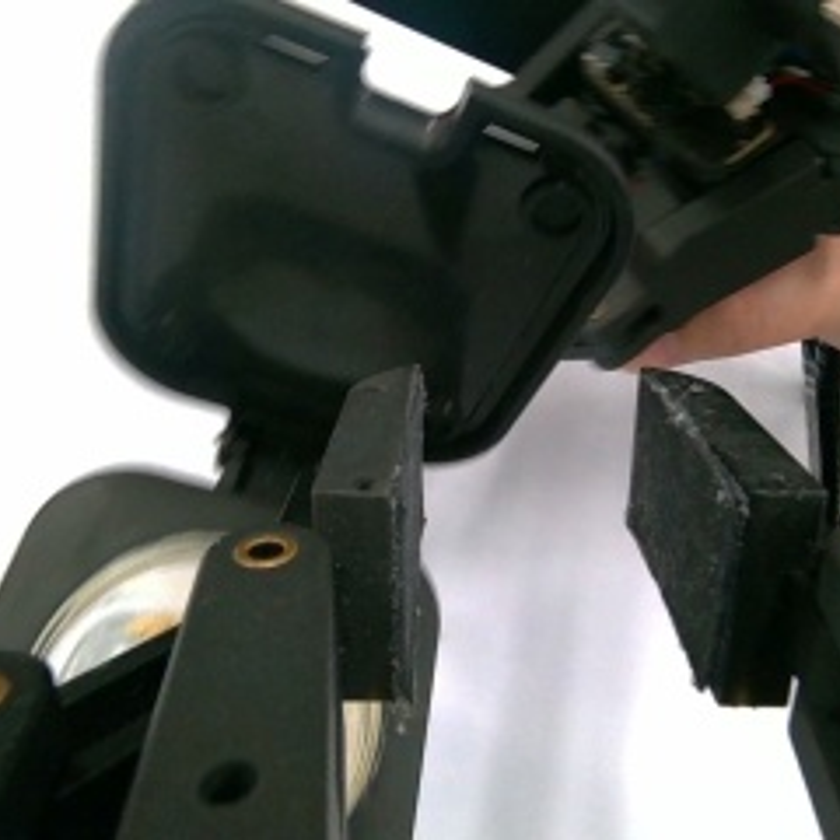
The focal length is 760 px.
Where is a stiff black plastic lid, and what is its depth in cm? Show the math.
Pixel: (348, 236)
Endpoints: (102, 149), (569, 338)
Apparent size = sqrt((569 - 102)**2 + (338 - 149)**2) = 504 px
Real size ~ 7.1 cm
Distance from the camera = focal length * real size / apparent size = 760 * 7.1 / 504 = 10.7 cm
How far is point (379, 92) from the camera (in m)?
0.10
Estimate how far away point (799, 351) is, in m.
0.35
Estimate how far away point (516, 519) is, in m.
0.26
